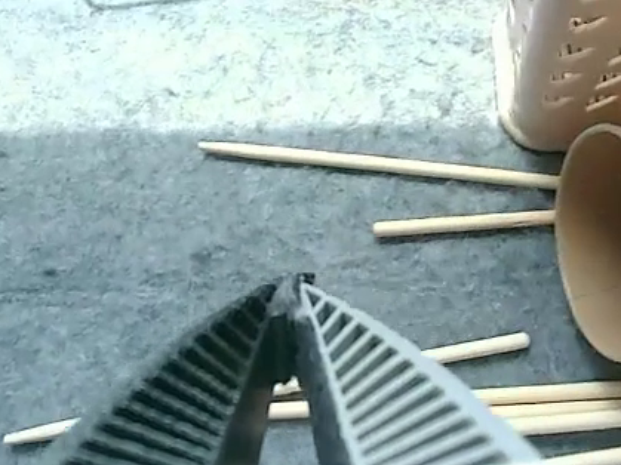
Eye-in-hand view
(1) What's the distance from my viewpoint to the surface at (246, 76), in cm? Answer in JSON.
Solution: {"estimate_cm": 29.6}
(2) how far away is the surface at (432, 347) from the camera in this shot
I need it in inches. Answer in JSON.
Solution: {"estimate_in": 9.6}
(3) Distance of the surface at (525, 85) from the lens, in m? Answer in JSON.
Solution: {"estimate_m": 0.238}
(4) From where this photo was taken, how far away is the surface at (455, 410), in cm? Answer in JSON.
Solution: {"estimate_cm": 9.2}
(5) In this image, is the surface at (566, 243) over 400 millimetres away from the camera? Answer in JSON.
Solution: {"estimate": false}
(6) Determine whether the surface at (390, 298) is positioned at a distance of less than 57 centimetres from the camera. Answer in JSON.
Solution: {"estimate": true}
